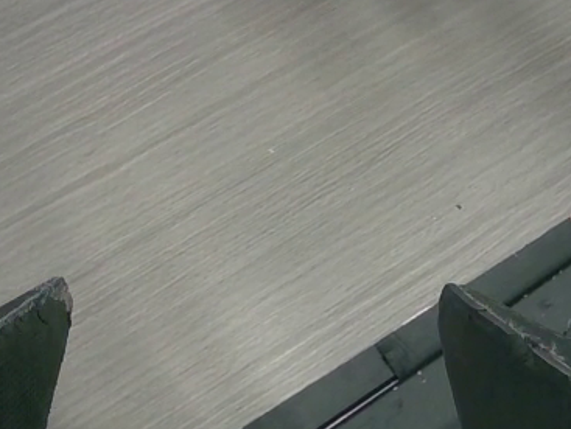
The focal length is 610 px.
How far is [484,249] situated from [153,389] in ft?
0.928

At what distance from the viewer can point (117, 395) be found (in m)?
0.449

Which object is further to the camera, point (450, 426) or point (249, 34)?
point (249, 34)

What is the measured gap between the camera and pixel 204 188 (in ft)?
1.617

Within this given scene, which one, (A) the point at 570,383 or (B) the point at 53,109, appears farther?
(B) the point at 53,109

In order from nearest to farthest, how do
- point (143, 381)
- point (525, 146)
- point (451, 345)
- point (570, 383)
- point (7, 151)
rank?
point (570, 383) < point (451, 345) < point (143, 381) < point (7, 151) < point (525, 146)

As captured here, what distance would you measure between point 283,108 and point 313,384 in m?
0.226

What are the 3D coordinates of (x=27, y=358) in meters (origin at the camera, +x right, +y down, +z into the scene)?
(-0.052, 0.029, 0.120)

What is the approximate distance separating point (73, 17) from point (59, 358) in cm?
45.1

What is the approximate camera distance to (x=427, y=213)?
1.645 ft

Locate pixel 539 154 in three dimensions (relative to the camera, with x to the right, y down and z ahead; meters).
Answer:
(0.216, -0.051, 0.522)

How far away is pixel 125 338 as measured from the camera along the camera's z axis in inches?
18.09

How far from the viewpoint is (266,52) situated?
528 millimetres

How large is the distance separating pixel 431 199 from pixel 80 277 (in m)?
0.288

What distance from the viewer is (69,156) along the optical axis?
49.1 cm

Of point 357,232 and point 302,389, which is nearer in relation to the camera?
point 302,389

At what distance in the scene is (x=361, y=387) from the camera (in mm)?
472

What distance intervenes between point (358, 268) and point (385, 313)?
41 millimetres

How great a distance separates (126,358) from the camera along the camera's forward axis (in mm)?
456

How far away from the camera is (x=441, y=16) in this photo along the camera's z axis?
54.9cm

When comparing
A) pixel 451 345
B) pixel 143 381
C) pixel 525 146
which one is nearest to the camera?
pixel 451 345

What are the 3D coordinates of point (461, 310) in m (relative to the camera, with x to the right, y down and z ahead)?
(0.038, 0.021, 0.133)

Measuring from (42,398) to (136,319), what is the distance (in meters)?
0.341
